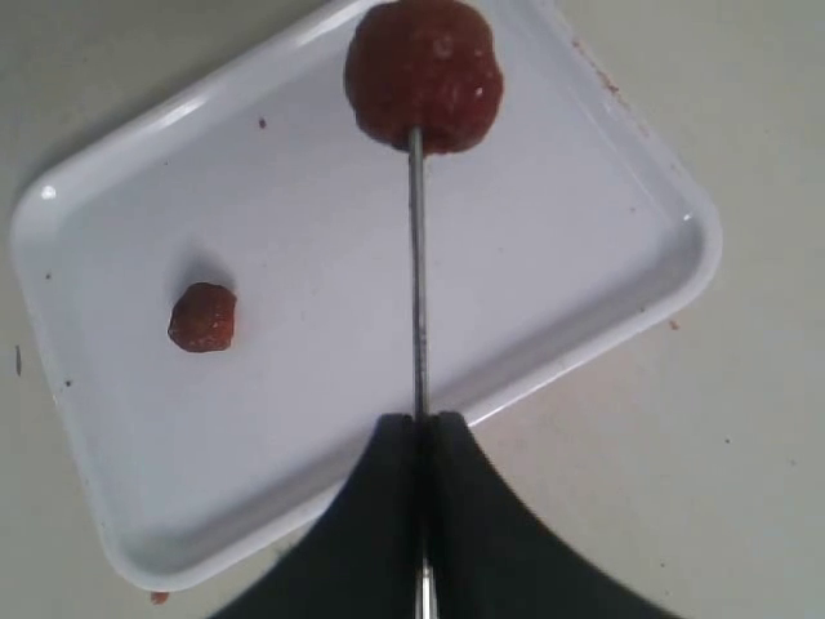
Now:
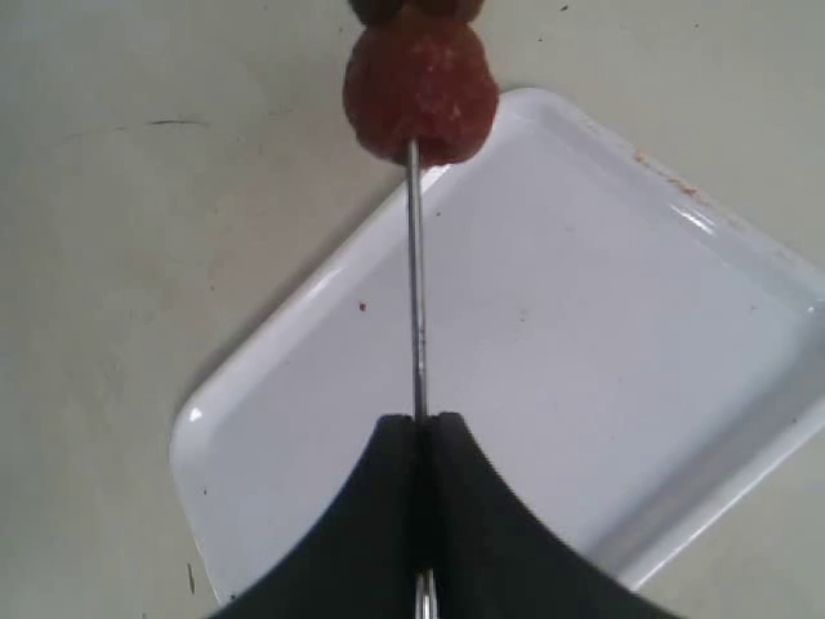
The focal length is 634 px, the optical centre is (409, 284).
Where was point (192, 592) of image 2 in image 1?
[18, 374]
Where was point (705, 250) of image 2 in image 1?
[609, 147]
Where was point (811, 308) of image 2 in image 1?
[687, 217]
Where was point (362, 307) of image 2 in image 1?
[262, 123]
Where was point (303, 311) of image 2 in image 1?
[193, 111]
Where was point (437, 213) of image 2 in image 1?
hidden
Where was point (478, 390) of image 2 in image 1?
[367, 232]
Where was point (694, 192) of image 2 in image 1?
[616, 90]
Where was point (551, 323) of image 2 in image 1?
[452, 183]
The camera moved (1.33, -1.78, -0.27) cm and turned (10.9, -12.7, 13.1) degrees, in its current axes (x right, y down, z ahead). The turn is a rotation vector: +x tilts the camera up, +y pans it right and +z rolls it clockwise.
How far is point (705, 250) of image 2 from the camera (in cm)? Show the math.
Match in image 1: (609, 147)
Lens distortion: small
With the camera's turn undone = (609, 147) rotated by (-10.9, 12.7, -13.1) degrees = (742, 201)
Parallax in y = 201 - 250 = -49 px
Pixels from centre = 201 - 284 = -83 px
Depth = (focal length · move down - pixels from centre · move ahead) / parallax = (634 · (-1.78) - (-83) · (-0.27)) / (-49) = (-1128.52 - 22.41) / (-49) = -1150.93 / (-49) = 23.5 cm
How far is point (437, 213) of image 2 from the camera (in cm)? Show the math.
Match in image 1: hidden, so can't triangulate
Depth ≈ 31.1 cm
